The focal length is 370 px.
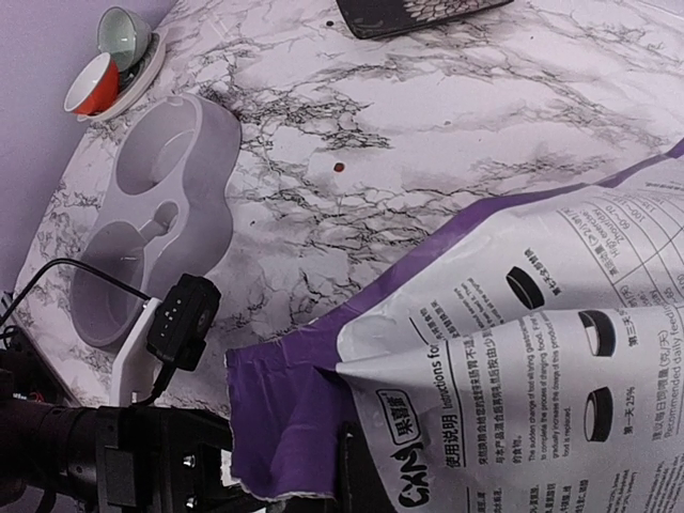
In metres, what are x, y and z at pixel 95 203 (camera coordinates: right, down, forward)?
(-0.337, -0.071, 0.445)

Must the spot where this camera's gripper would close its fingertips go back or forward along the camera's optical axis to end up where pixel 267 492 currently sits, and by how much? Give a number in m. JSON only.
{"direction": "back", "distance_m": 0.023}

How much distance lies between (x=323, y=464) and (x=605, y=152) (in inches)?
12.70

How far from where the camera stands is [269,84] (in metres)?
0.39

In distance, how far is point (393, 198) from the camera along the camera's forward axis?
11.77 inches

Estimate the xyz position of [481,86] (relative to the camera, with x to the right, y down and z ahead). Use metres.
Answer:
(0.140, -0.158, 0.305)

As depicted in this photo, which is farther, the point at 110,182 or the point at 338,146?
the point at 110,182

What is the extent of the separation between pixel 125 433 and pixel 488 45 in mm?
430

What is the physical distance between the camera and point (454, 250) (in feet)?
0.41

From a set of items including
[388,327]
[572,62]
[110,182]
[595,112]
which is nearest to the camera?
[388,327]

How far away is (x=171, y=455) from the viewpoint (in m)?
0.14

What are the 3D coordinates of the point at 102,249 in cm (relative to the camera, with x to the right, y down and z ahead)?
(-25.5, -0.5, 35.3)

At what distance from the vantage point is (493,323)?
118 millimetres

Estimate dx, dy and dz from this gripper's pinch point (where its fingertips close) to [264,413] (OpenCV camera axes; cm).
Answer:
(-2.5, 0.3, 2.4)

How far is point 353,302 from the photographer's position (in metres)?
0.15

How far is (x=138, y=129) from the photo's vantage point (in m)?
0.38

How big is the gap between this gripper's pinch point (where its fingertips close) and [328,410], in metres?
0.01

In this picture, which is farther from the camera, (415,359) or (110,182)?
(110,182)

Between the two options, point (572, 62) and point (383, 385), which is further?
point (572, 62)

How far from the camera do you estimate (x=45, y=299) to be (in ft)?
1.42

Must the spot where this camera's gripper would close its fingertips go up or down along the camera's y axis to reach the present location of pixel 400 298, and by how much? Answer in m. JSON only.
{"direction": "up", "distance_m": 0.035}

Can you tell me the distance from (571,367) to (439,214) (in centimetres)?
21.0

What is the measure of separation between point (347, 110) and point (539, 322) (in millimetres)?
303

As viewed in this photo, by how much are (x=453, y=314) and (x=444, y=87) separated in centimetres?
27.0

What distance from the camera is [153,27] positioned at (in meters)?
0.59

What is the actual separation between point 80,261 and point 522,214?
1.343ft

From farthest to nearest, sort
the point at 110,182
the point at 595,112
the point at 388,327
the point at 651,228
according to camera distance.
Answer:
the point at 110,182 → the point at 595,112 → the point at 388,327 → the point at 651,228
